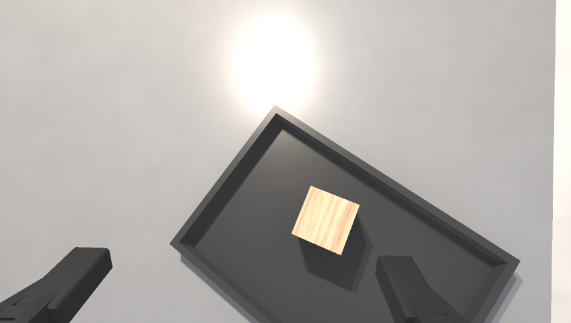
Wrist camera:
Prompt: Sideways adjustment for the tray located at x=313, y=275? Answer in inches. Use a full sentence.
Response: Seen from the wrist camera, the tray located at x=313, y=275 is offset from the fingertips by 1.3 in right.

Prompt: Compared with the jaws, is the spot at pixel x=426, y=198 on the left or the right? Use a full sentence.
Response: To bring the tool in line with the spot at pixel x=426, y=198, nudge it right.

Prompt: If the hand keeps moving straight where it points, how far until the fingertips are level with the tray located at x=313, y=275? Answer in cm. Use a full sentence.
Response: The tray located at x=313, y=275 lies ahead of the gripper tips, along the gripper axis, by 9.6 cm.

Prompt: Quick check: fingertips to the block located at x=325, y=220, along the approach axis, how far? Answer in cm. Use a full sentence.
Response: Counting only the direction the gripper points, the block located at x=325, y=220 is ahead of the jaw tips by 8.8 cm.

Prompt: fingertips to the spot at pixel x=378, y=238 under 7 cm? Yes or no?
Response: no

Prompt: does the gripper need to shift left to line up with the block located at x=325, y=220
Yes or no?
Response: no

